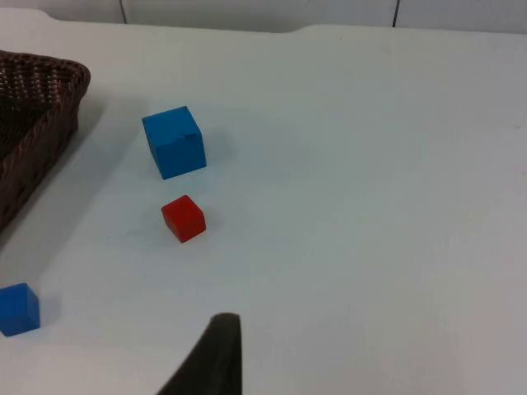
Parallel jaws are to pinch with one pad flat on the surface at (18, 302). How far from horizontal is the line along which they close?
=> 84 degrees
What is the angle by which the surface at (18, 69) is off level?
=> 78 degrees
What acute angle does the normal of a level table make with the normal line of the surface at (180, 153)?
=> 86 degrees
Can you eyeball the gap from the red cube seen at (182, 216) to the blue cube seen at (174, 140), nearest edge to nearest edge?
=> 2 in
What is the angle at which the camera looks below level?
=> 48 degrees
